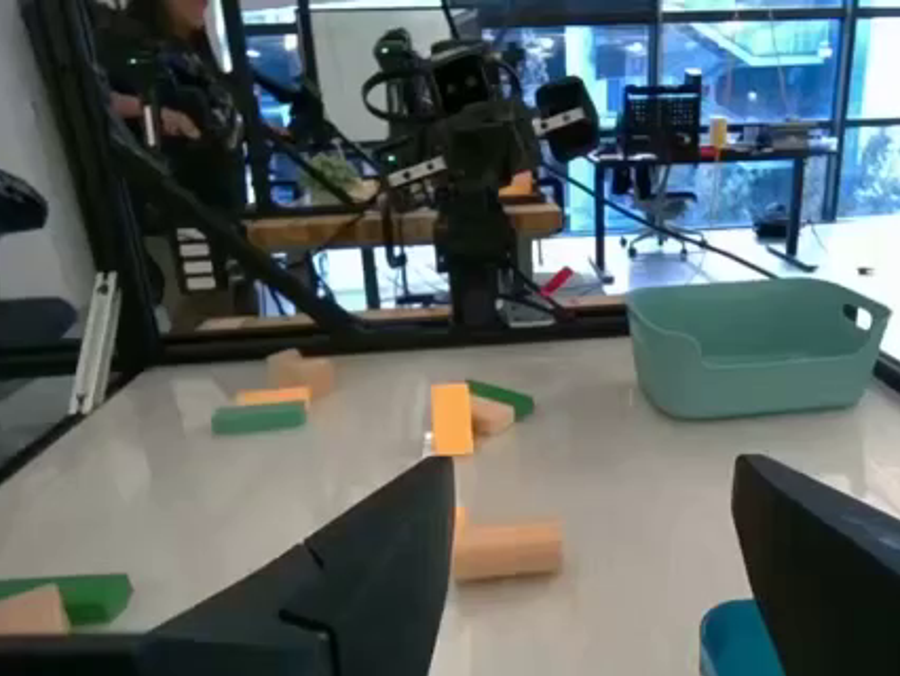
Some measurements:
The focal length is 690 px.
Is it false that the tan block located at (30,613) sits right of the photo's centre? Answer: Yes.
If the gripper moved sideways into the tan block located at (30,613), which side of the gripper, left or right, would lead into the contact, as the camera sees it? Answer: Left.
